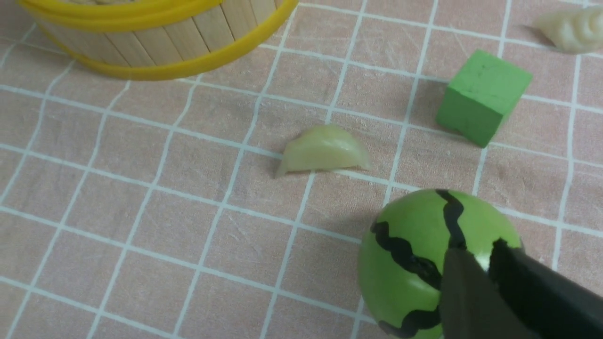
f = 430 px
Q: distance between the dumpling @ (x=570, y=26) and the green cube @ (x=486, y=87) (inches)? approx. 3.4in
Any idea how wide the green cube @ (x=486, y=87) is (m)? approx. 0.036m
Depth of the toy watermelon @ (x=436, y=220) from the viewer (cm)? approx. 18.0cm
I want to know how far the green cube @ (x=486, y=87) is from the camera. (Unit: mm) approx. 237mm
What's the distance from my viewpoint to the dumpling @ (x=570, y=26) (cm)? approx. 26.8cm
